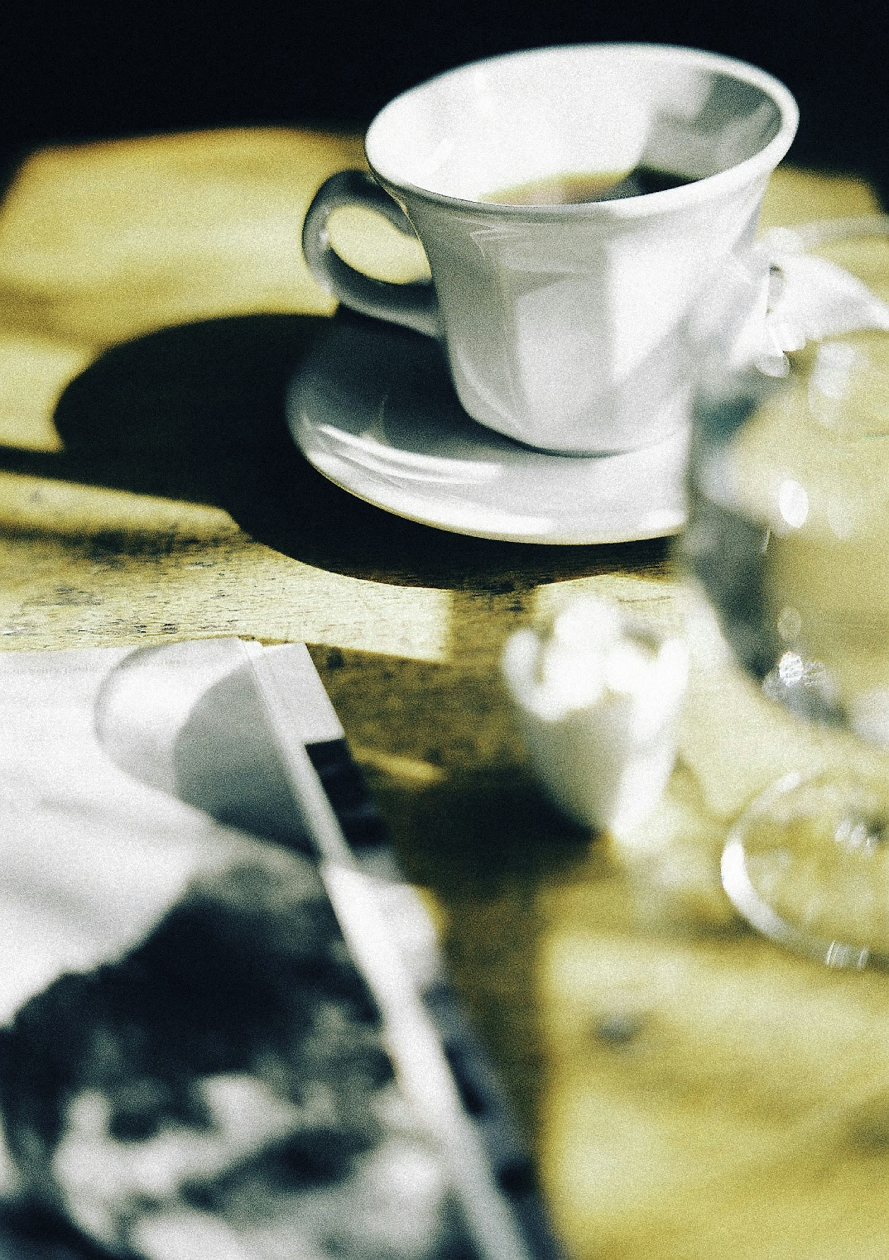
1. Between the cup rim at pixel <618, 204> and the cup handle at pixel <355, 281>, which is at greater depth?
The cup handle is farther.
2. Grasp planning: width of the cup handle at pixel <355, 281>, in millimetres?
That'd be about 24 mm.
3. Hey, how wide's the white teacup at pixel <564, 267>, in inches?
4 in, roughly.
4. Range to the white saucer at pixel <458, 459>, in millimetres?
I'd estimate 382 mm.
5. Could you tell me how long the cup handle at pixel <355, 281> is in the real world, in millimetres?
close to 41 mm
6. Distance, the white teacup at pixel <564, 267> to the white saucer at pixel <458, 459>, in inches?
approx 2 in
